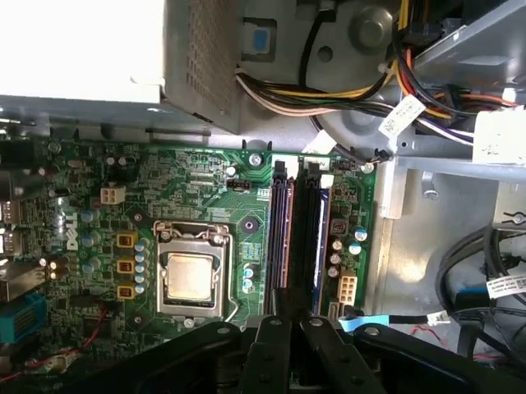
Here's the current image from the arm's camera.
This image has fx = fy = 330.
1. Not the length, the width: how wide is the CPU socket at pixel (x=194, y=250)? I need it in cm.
Something like 4.8 cm.
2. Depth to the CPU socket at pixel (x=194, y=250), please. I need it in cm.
Approximately 21.5 cm.
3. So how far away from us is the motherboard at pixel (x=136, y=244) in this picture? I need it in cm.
Roughly 21.3 cm from the viewpoint.
